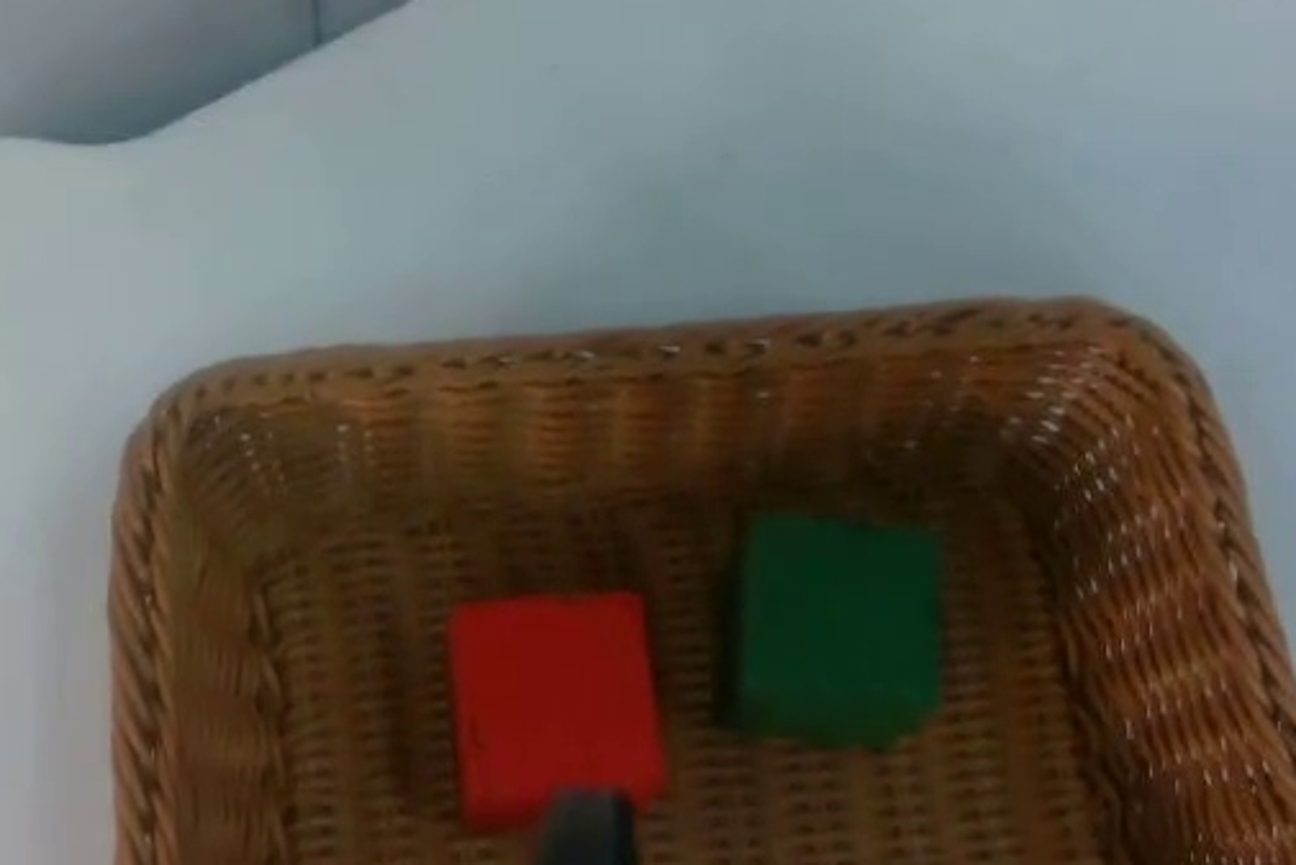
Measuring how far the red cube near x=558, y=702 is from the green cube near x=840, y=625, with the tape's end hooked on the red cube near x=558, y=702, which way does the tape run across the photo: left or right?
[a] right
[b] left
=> a
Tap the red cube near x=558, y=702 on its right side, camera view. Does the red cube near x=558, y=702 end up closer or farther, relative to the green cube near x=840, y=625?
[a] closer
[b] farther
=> b
